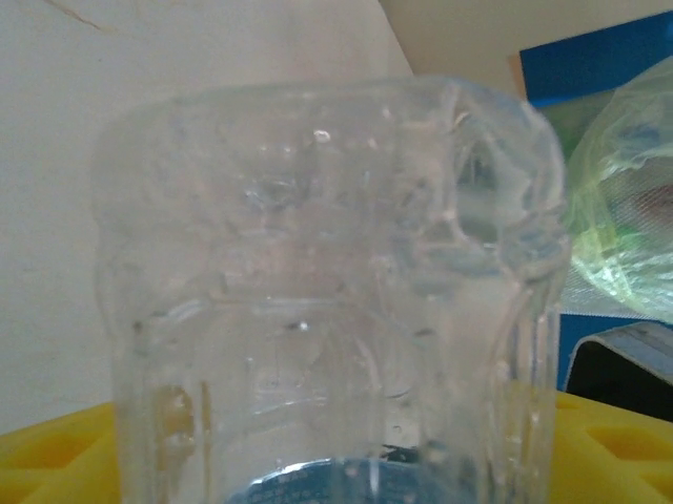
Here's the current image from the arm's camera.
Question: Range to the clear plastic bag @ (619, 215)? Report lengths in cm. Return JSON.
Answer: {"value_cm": 33.2}

